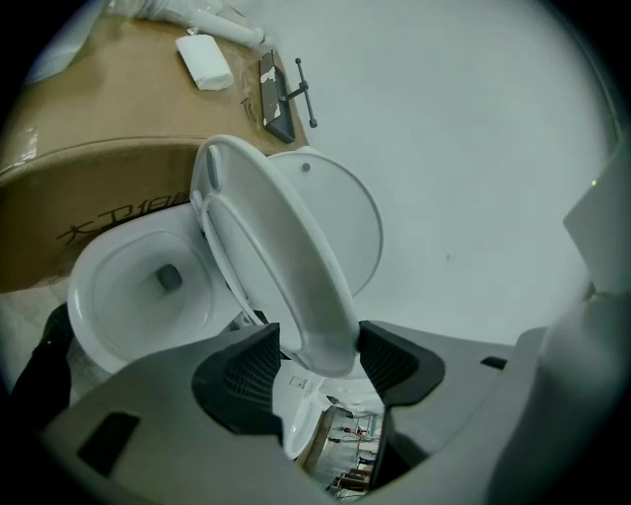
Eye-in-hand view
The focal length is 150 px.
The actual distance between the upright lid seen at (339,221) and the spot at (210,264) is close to 36.3 centimetres.
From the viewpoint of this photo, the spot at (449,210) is 36.2 centimetres away.
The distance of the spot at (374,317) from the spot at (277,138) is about 72.0 centimetres.
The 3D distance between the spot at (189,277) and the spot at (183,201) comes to 24.5 centimetres.
